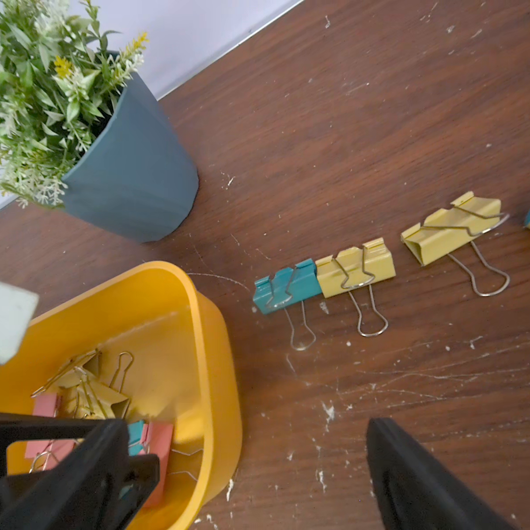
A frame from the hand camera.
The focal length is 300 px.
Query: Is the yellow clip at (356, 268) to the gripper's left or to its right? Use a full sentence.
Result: The lateral correction needed for the yellow clip at (356, 268) is to the right.
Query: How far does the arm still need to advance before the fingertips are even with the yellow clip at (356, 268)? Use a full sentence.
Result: The forward distance from the fingertips along the gripper's pointing direction to the yellow clip at (356, 268) is 12 cm.
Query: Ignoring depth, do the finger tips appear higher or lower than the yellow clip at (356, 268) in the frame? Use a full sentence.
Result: The finger tips are lower in the frame.
